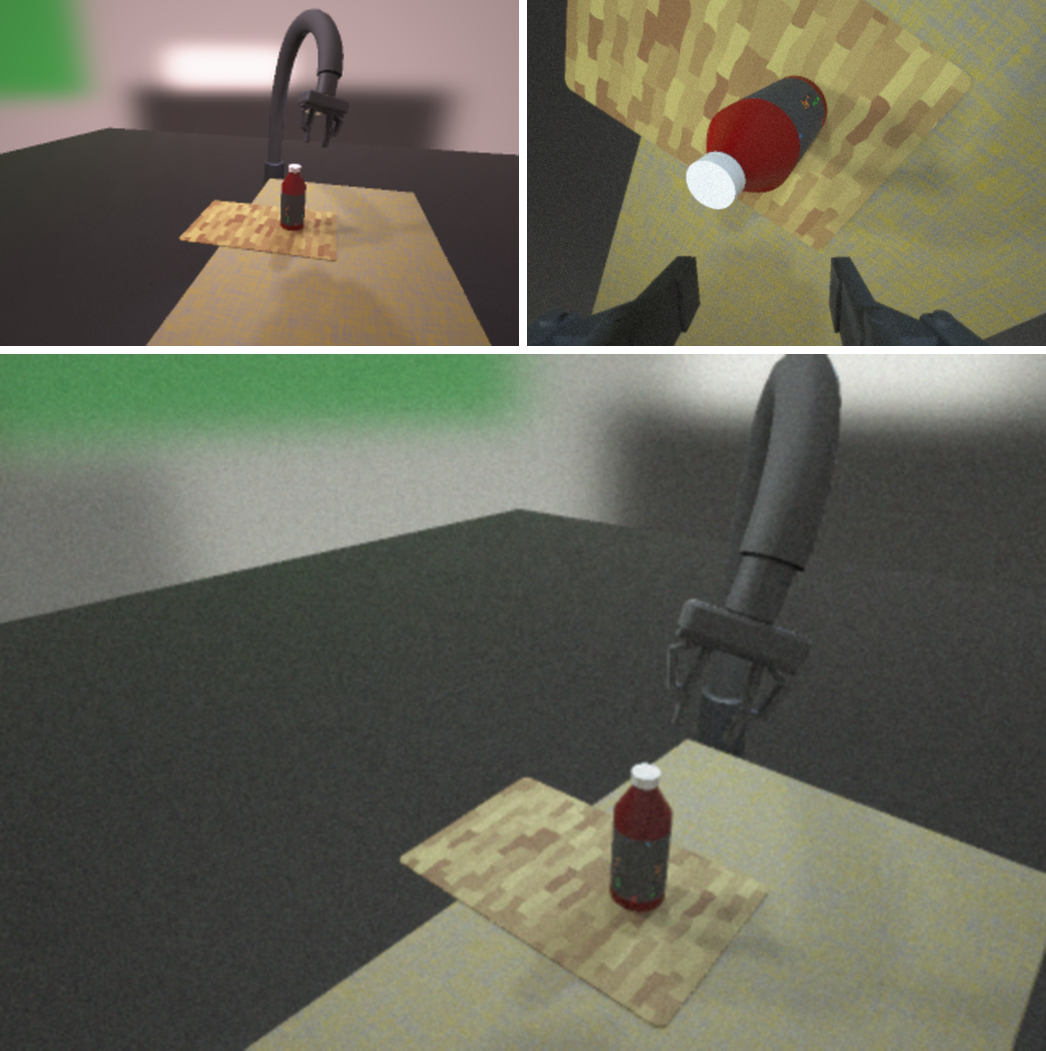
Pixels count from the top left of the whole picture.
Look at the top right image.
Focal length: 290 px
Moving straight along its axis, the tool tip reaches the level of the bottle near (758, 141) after 9cm.
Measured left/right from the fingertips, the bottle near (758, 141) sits 1cm to the left.
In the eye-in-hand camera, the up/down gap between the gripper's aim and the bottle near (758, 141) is 4cm up.
